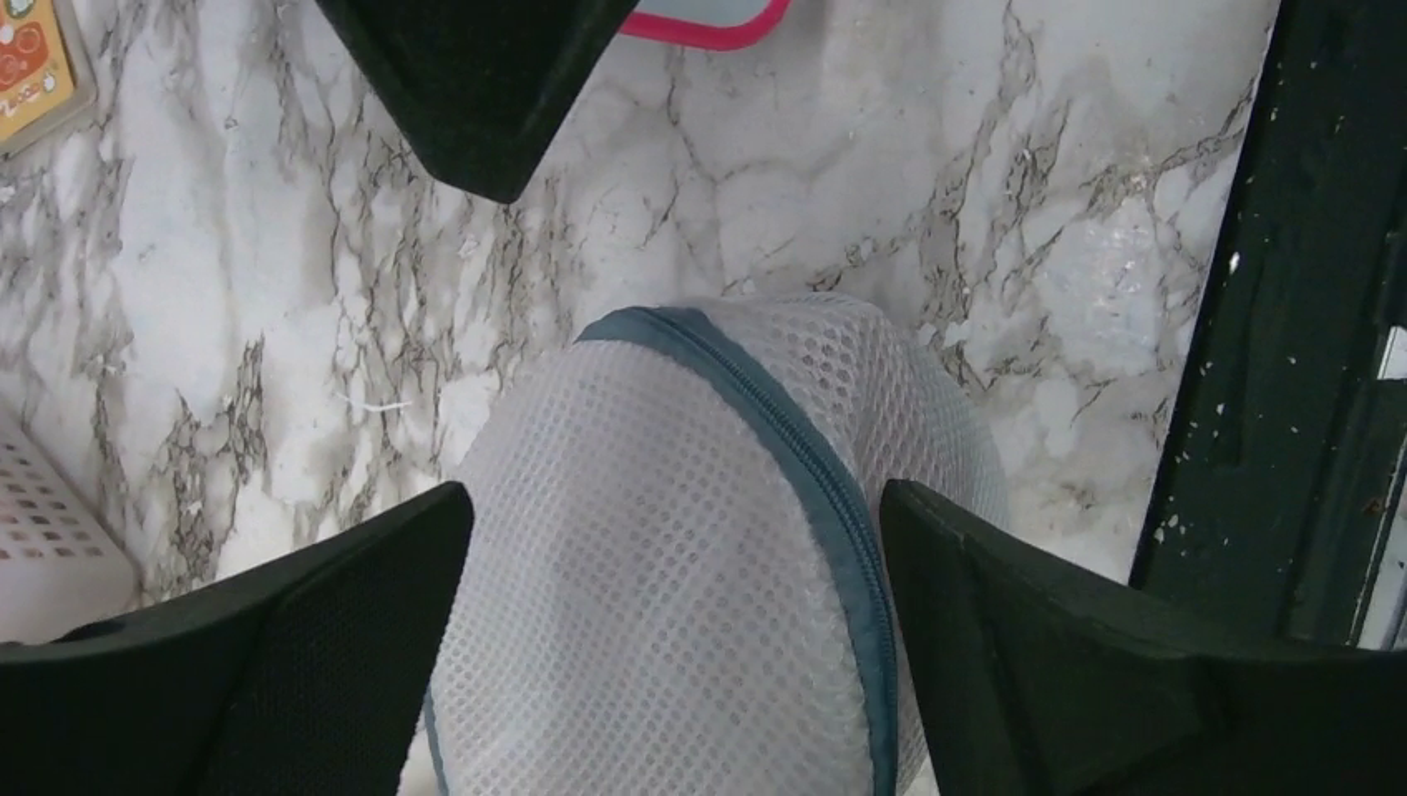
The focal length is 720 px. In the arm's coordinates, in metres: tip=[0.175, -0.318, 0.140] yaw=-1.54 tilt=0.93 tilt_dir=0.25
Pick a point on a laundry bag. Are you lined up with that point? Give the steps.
Laundry bag: at (754, 440)
Going straight down, the gripper lands at: (779, 465)
Error right in the picture ≈ 0.015 m (measured parallel to the ground, though from here the point appears left of the landing spot)
Error up in the picture ≈ 0.012 m
Picture right, in the arm's axes = (cos(yaw), sin(yaw)) = (cos(-1.54), sin(-1.54)) = (0.031, -1.000)
Picture up, in the arm's axes = (-sin(yaw), cos(yaw)) = (1.000, 0.031)
Move = error right × picture right + error up × picture up = 0.015 × (0.031, -1.000) + 0.012 × (1.000, 0.031) = (0.012, -0.015) m
Target = tip + move = (0.175, -0.318) + (0.012, -0.015) = (0.187, -0.333) m
Distance to move = √(0.012² + (-0.015)²) = 0.019 m
Lined up (within 0.02 m)? 0.019 < 0.02, so yes
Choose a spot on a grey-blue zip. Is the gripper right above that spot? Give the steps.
Grey-blue zip: at (676, 332)
Going straight down, the gripper lands at: (779, 465)
Error right in the picture ≈ -0.004 m
Error up in the picture ≈ 0.036 m
Picture right, in the arm's axes = (cos(yaw), sin(yaw)) = (cos(-1.54), sin(-1.54)) = (0.031, -1.000)
Picture up, in the arm's axes = (-sin(yaw), cos(yaw)) = (1.000, 0.031)
Move = error right × picture right + error up × picture up = -0.004 × (0.031, -1.000) + 0.036 × (1.000, 0.031) = (0.036, 0.005) m
Target = tip + move = (0.175, -0.318) + (0.036, 0.005) = (0.211, -0.313) m
Distance to move = √(0.036² + 0.005²) = 0.036 m
Lined up (within 0.02 m)? 0.036 ≥ 0.02, so no
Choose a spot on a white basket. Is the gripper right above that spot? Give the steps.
White basket: at (65, 571)
Going straight down, the gripper lands at: (779, 465)
Error right in the picture ≈ -0.310 m
Error up in the picture ≈ -0.049 m
Picture right, in the arm's axes = (cos(yaw), sin(yaw)) = (cos(-1.54), sin(-1.54)) = (0.031, -1.000)
Picture up, in the arm's axes = (-sin(yaw), cos(yaw)) = (1.000, 0.031)
Move = error right × picture right + error up × picture up = -0.310 × (0.031, -1.000) + (-0.049) × (1.000, 0.031) = (-0.059, 0.308) m
Target = tip + move = (0.175, -0.318) + (-0.059, 0.308) = (0.116, -0.010) m
Distance to move = √((-0.059)² + 0.308²) = 0.314 m
Lined up (within 0.02 m)? 0.314 ≥ 0.02, so no
